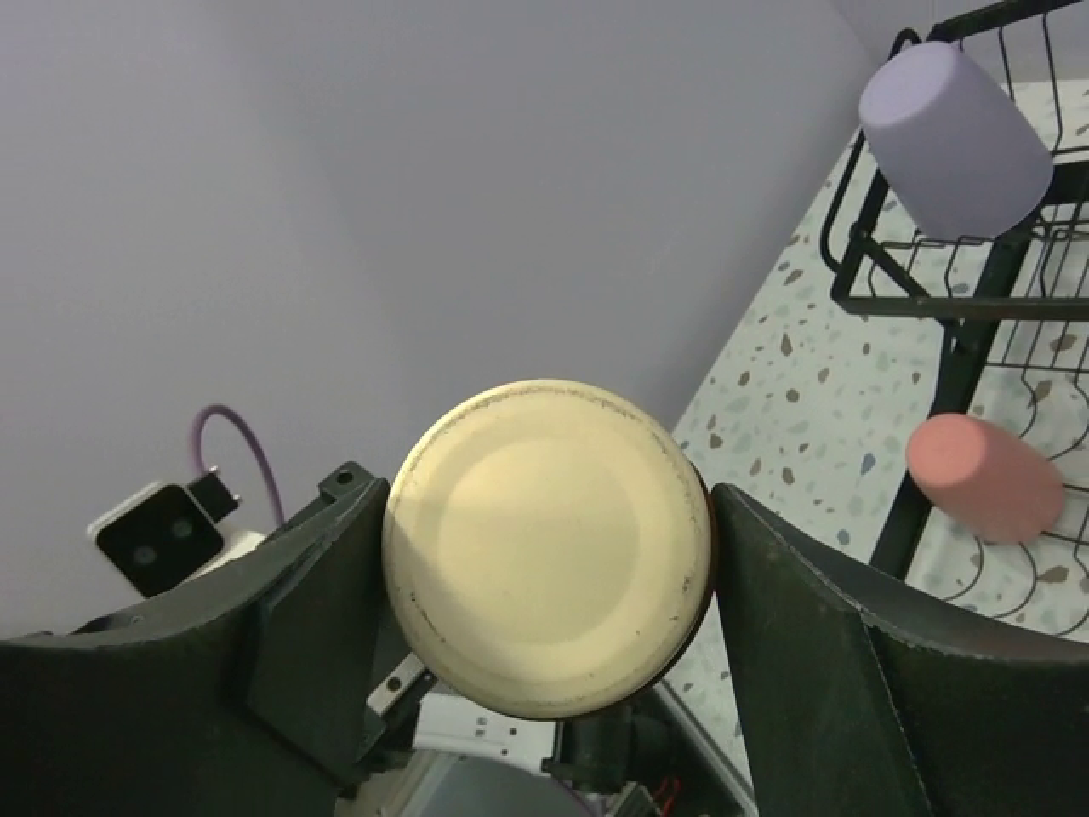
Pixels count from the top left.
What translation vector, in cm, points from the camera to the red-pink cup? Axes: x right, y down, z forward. 26.9, 3.2, 42.9
